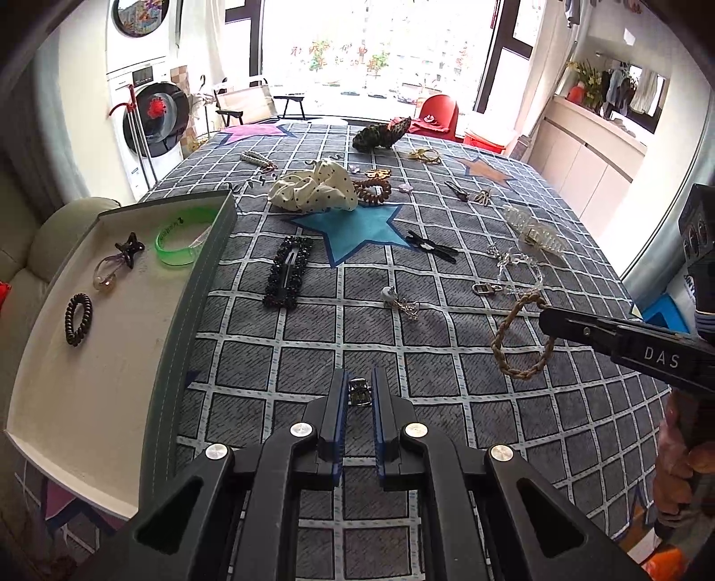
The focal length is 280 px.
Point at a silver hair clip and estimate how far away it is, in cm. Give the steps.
Pixel: (359, 391)
Opposite edges: (360, 377), (360, 406)
Size in the image = 406 - 377 = 29 px
Actual size ≈ 1.5 cm
Distance = focal length · actual size / size in the image = 280 · 1.5 / 29 = 14.5 cm
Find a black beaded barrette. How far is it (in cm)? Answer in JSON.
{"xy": [288, 273], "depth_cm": 22.0}
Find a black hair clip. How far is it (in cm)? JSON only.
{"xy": [431, 247], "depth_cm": 26.6}
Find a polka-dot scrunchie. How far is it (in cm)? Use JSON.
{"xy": [313, 190], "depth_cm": 25.3}
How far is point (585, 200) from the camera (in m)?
1.158
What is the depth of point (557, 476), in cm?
13.5
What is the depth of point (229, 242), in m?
0.246
